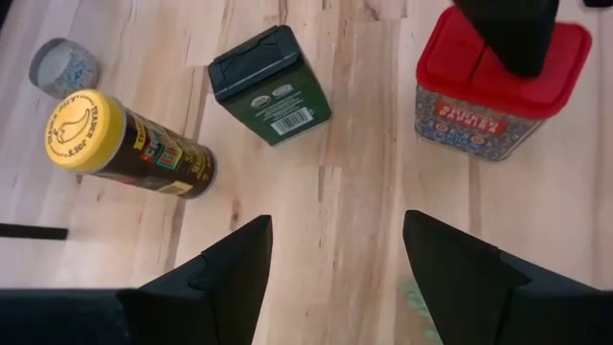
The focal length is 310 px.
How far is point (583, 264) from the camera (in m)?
0.179
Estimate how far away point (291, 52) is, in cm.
17.5
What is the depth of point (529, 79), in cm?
13.4
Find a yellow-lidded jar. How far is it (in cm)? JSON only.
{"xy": [105, 143], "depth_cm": 17.1}
